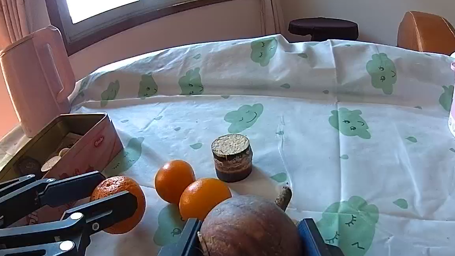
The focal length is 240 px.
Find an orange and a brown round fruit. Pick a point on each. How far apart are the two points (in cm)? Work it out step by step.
Orange: pixel (174, 176), depth ≈ 18.2 cm
Brown round fruit: pixel (251, 246), depth ≈ 8.9 cm
Offset across the image ≈ 6.2 cm
Depth offset = 18.2 − 8.9 = 9.3 cm
Distance = √(offset across the image² + depth offset²) = √(6.2² + 9.3²) = 11.2 cm
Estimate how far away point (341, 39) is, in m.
1.649
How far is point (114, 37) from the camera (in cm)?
104.6
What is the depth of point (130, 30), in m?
1.108
